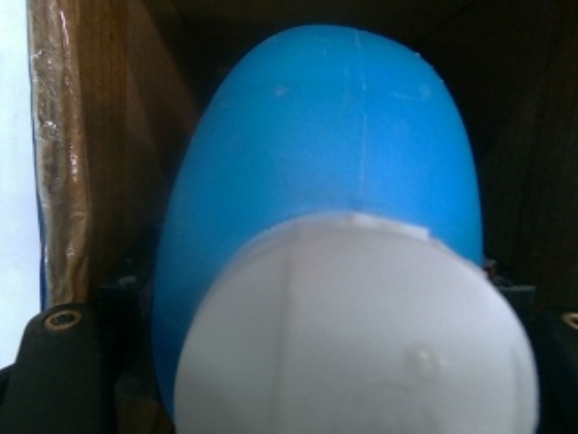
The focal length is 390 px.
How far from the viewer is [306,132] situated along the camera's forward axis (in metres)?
0.078

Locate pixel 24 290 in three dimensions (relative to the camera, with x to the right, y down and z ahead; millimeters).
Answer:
(-165, 46, 230)

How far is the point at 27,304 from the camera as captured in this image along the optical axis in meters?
0.231

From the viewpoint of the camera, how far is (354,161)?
7.7cm

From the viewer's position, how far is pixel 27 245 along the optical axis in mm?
226

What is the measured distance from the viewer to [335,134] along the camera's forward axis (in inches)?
3.09

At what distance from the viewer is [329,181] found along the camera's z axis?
0.076m

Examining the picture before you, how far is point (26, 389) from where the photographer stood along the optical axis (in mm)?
60

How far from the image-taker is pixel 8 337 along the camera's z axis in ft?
0.766

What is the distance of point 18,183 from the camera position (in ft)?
0.725
